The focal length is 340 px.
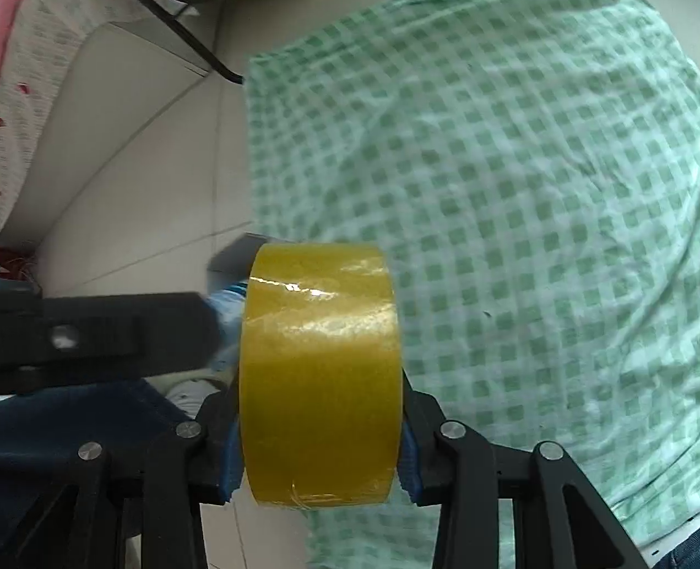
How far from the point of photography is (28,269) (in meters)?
1.222

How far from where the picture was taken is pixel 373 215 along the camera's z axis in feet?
1.168

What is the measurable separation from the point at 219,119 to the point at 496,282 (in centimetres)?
52.3

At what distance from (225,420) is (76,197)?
134.4 cm

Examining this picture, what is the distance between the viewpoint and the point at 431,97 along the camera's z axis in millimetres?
328

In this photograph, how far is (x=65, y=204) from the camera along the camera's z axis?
963 millimetres

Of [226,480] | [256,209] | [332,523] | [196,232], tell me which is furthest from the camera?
[196,232]

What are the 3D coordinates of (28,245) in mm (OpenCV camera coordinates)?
(-1771, -216, 1236)

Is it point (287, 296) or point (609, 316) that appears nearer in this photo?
point (287, 296)

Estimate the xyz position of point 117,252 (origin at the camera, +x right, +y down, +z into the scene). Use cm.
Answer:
(-54.6, -7.7, 66.0)

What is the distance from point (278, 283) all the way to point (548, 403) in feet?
0.904

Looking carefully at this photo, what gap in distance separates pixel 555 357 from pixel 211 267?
0.350m

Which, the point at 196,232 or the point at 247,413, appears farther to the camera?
the point at 196,232

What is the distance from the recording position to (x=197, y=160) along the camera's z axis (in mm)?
537

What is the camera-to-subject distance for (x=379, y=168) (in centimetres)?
35.3

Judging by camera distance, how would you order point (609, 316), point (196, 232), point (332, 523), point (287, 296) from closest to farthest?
point (287, 296)
point (609, 316)
point (332, 523)
point (196, 232)

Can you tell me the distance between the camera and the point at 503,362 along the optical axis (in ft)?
0.916

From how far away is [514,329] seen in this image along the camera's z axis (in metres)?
0.279

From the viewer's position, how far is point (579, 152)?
10.11 inches

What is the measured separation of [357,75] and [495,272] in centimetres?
28.9

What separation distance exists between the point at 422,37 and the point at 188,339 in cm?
40.9

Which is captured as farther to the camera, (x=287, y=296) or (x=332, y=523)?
(x=332, y=523)

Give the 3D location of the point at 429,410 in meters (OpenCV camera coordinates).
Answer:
(0.024, 0.037, 0.092)
